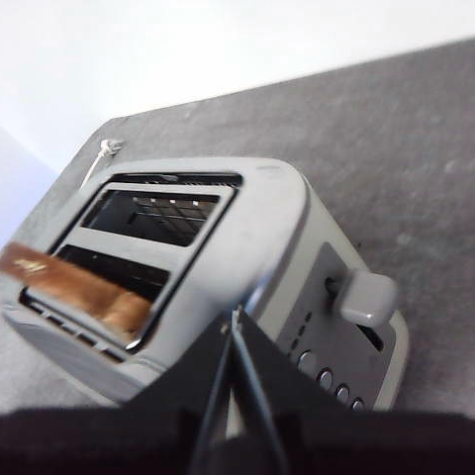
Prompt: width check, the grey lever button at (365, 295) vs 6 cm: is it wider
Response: No

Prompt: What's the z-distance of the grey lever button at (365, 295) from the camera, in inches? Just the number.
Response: 8.5

